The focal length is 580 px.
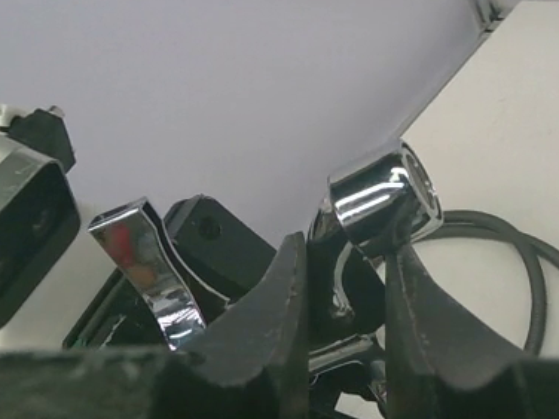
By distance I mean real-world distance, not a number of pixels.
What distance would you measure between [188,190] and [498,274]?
1.202 ft

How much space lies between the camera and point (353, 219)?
12.3 cm

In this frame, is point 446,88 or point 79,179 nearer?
point 79,179

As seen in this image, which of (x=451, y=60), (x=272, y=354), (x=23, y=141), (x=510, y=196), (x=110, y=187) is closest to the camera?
(x=272, y=354)

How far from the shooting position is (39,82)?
22.95 inches

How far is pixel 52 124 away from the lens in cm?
17.8

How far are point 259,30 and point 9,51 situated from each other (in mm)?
268

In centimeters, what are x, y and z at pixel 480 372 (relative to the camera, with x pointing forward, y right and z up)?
(6.8, 2.4, -2.0)

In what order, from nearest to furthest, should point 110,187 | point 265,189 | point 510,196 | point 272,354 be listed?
point 272,354
point 510,196
point 110,187
point 265,189

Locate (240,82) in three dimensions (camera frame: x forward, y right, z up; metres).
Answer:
(0.700, -0.046, 0.152)

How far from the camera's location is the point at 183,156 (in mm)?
690

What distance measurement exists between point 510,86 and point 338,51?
233 millimetres

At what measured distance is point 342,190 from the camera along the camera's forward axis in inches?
4.96

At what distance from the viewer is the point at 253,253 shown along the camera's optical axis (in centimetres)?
19.8

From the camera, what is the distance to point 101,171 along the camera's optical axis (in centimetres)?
64.3

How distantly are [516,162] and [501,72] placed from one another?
7.13 inches

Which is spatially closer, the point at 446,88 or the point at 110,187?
the point at 110,187

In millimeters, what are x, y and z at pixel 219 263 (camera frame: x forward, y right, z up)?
(191, -19, -17)

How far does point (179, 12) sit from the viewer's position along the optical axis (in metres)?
0.634

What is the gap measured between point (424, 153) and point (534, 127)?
13.9cm

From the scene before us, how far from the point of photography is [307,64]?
0.743 m

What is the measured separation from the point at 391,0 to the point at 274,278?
75.8 cm
